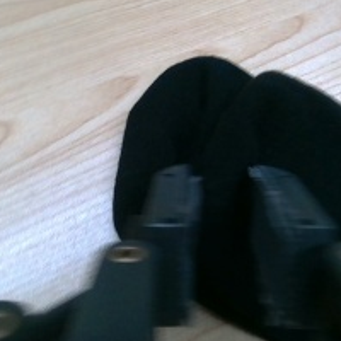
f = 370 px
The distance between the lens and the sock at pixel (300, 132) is 4.8 inches.
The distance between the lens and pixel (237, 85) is 5.3 inches.
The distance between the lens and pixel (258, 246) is 3.6 inches.
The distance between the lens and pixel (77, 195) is 4.9 inches.
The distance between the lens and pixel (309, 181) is 4.4 inches.
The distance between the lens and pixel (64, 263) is 4.5 inches.
